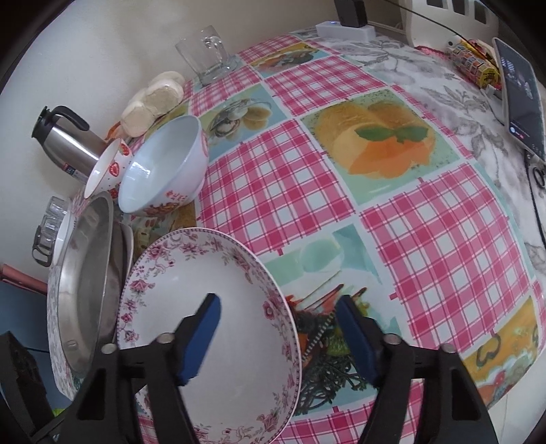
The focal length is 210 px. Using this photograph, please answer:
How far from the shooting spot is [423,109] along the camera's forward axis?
0.144m

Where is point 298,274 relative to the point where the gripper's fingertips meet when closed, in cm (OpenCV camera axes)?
(1.3, -1.4, 1.1)

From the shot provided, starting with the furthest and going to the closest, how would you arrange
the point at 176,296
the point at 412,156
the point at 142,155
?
the point at 142,155 → the point at 176,296 → the point at 412,156

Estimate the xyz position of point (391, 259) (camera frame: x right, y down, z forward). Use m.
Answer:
(0.074, 0.012, 0.121)

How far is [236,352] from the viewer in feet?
0.429

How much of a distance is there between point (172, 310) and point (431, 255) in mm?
206

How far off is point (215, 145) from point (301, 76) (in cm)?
15.0

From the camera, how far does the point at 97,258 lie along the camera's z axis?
20.2 cm

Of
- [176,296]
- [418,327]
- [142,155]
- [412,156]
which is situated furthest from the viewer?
[142,155]

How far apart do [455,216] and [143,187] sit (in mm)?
291

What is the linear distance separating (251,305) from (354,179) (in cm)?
11.9

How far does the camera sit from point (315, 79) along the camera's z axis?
0.204 m

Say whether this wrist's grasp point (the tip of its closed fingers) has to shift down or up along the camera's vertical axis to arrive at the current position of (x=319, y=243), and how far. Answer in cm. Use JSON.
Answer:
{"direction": "up", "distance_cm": 3.5}

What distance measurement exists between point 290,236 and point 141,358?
0.121 metres

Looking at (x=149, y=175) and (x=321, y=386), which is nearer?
(x=321, y=386)

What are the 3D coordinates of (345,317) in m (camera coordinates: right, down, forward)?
(0.033, 0.037, 0.091)

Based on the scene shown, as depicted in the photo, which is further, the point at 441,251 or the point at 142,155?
the point at 142,155

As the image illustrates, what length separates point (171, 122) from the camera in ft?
0.597

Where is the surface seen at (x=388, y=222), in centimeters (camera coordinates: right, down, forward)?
(7.6, -1.2, 12.9)

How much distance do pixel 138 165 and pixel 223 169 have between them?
0.105 metres

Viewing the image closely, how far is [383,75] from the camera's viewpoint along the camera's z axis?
6.87 inches

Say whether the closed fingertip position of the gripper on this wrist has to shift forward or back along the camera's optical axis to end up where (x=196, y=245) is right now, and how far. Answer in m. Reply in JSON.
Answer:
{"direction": "forward", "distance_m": 0.025}

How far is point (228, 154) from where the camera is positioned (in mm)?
204

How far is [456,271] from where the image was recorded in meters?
0.101

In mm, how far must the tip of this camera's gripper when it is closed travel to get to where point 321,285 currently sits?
29

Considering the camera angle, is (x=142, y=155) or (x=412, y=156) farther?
(x=142, y=155)

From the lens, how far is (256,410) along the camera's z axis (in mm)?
108
